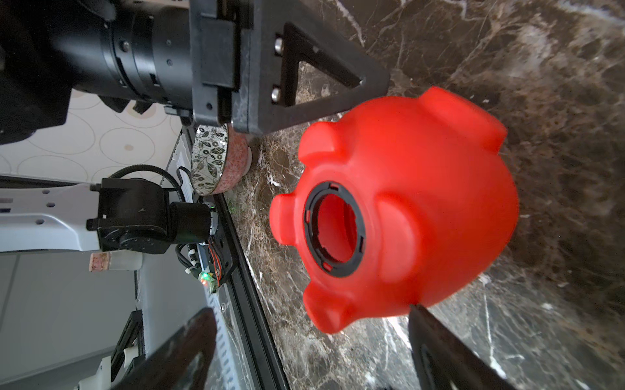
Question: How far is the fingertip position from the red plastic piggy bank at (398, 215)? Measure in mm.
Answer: That's about 56 millimeters.

